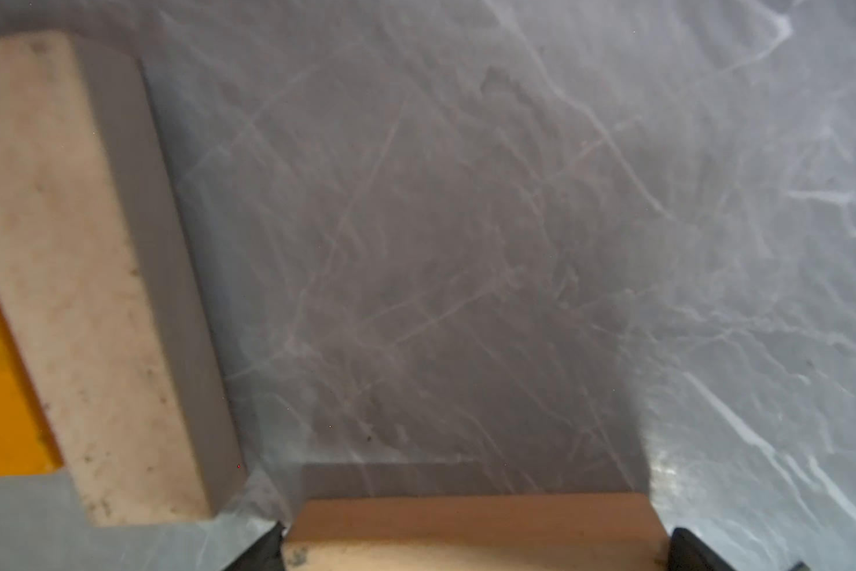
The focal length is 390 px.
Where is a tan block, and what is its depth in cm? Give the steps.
Location: (451, 567)
Edges: (287, 570), (665, 564)
Size in the image = sqrt((665 - 287)^2 + (570 - 564)^2) = 378 px
Physical size: about 8.7 cm
Depth = focal length * physical size / size in the image = 390 * 8.7 / 378 = 9.0 cm
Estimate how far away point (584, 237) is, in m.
0.083
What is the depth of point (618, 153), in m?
0.079
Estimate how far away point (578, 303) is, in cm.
8.7
